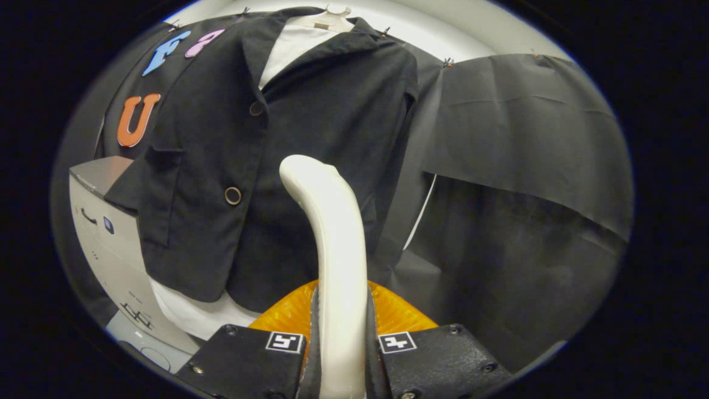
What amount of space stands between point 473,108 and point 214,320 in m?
1.048

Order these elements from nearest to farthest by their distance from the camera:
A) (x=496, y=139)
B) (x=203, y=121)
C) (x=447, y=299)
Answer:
1. (x=203, y=121)
2. (x=496, y=139)
3. (x=447, y=299)

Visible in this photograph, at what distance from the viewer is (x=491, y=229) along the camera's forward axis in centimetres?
52.8

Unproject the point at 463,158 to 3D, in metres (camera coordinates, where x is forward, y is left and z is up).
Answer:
(0.624, -0.400, 0.174)

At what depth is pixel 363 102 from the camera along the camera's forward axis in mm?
262

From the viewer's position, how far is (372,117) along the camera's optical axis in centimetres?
27.3

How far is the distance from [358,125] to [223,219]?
0.787ft

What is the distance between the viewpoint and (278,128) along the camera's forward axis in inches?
9.04

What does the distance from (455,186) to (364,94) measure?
2.055 feet

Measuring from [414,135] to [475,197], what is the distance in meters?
0.431

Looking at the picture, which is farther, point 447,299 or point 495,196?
point 447,299

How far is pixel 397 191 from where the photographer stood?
34.68 inches

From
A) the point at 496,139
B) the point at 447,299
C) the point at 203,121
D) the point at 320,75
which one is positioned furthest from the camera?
the point at 447,299

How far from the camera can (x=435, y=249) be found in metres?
0.791

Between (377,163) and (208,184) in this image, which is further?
(377,163)

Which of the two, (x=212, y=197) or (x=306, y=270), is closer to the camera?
(x=212, y=197)

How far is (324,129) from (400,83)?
0.179 metres

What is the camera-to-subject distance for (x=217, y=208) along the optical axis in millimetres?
209

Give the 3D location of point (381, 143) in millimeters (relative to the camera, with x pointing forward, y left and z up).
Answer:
(285, -42, 97)

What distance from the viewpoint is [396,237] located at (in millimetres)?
899

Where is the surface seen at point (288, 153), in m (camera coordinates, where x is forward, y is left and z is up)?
(0.237, 0.084, 0.069)

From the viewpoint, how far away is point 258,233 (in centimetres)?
23.4

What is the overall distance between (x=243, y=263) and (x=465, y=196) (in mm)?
740
